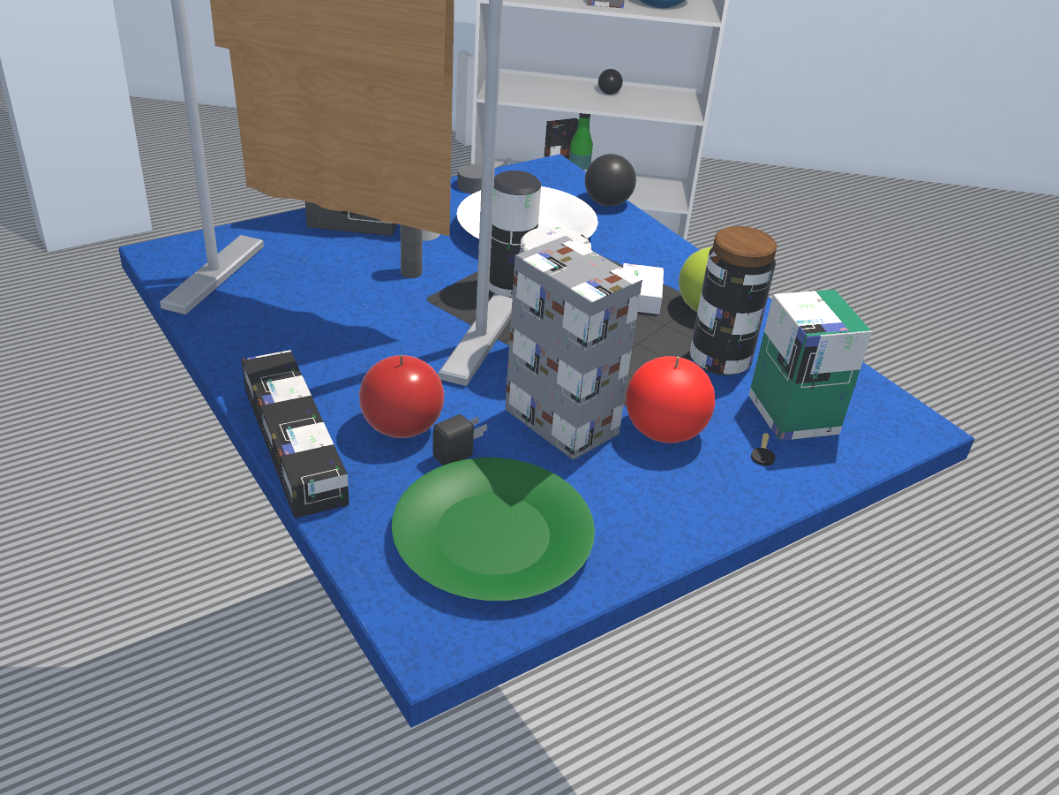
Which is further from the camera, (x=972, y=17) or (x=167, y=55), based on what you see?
(x=167, y=55)

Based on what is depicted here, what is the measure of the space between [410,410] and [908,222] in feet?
9.69

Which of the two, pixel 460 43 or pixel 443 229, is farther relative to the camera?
pixel 460 43

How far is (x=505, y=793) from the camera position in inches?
66.50

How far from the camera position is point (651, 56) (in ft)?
9.17

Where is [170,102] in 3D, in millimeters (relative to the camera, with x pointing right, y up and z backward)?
(-1336, 1099, -3850)

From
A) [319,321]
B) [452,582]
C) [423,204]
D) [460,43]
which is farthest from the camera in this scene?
[460,43]

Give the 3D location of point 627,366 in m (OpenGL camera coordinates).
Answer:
(0.087, 0.028, -0.927)

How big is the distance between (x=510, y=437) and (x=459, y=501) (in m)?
0.10

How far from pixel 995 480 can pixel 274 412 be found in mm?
2001

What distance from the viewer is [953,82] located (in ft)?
11.52

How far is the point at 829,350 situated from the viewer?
929mm

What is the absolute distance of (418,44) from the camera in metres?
0.91

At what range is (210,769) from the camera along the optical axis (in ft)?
5.54

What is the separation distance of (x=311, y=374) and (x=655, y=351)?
1.171 feet

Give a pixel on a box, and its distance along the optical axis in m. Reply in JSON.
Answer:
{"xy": [295, 435], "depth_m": 0.890}

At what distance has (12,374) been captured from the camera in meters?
2.48

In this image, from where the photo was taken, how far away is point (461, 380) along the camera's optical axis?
1.02m

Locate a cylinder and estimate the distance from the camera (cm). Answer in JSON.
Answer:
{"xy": [410, 252], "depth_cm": 115.9}
